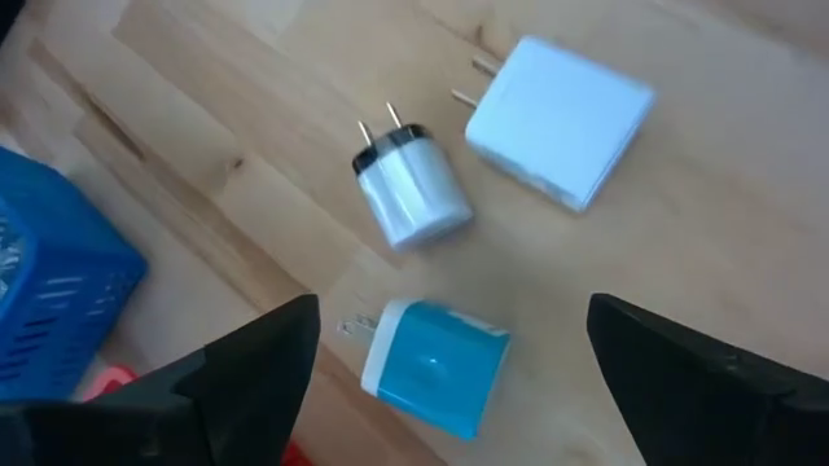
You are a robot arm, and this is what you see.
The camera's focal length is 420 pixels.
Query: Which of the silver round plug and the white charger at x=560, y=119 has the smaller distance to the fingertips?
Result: the silver round plug
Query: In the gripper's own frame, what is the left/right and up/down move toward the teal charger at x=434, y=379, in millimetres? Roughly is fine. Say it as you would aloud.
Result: five millimetres to the left / twenty-three millimetres down
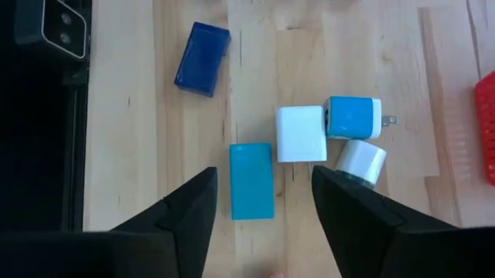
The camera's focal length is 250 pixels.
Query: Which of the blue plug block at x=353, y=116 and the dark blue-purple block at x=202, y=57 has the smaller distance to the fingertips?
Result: the blue plug block
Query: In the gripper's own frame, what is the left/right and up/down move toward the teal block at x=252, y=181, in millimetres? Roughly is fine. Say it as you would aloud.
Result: five millimetres to the left / fifty-three millimetres down
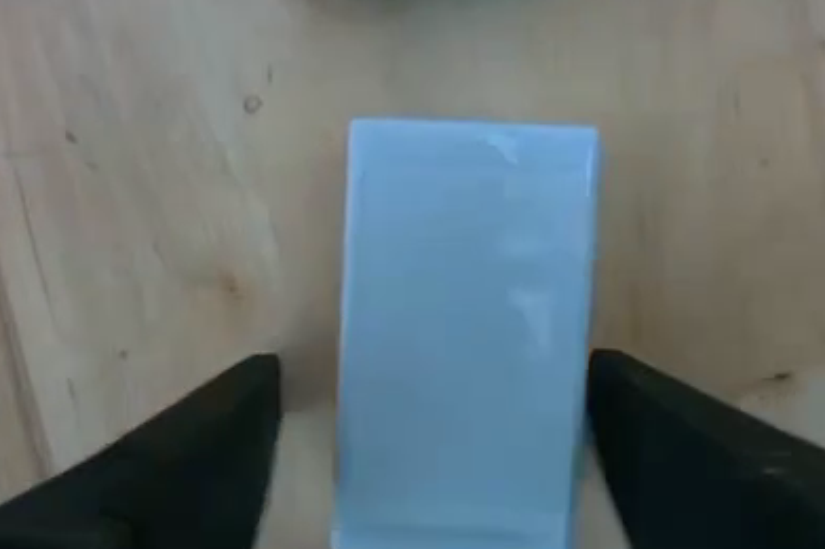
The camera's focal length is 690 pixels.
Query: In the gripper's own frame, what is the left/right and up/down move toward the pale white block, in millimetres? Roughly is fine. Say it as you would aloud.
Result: one millimetre to the right / seventeen millimetres up
